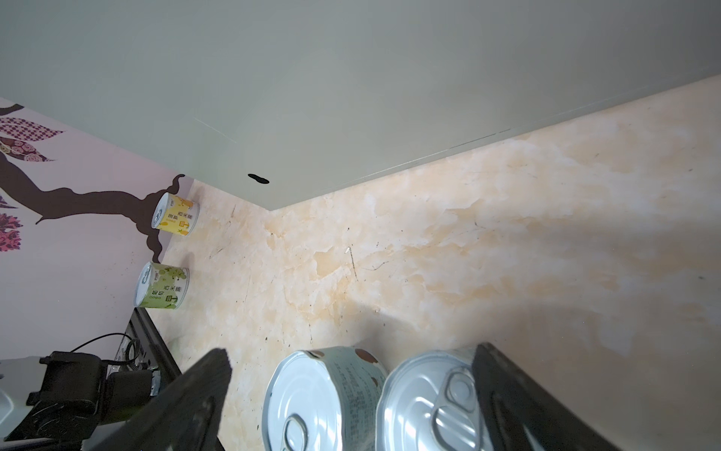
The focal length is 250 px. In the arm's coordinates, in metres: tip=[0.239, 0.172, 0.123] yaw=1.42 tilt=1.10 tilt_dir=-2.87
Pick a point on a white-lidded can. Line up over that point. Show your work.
White-lidded can: pixel (324, 390)
Going straight down, the gripper lands at: (409, 358)
Offset right in the picture ~ -0.059 m
Offset up in the picture ~ -0.016 m
Picture right, in the arm's axes = (cos(yaw), sin(yaw)) = (cos(1.42), sin(1.42)) = (0.150, 0.989)
Picture up, in the arm's axes = (-sin(yaw), cos(yaw)) = (-0.989, 0.150)
Move = offset right * picture right + offset up * picture up = -0.059 * (0.150, 0.989) + (-0.016) * (-0.989, 0.150) = (0.007, -0.061) m
Goal = tip + move = (0.239, 0.172) + (0.007, -0.061) = (0.246, 0.111) m
Length of the move = sqrt(0.007**2 + (-0.061)**2) = 0.061 m
Lined up before moving (within 0.02 m)? 0.061 >= 0.02, so no
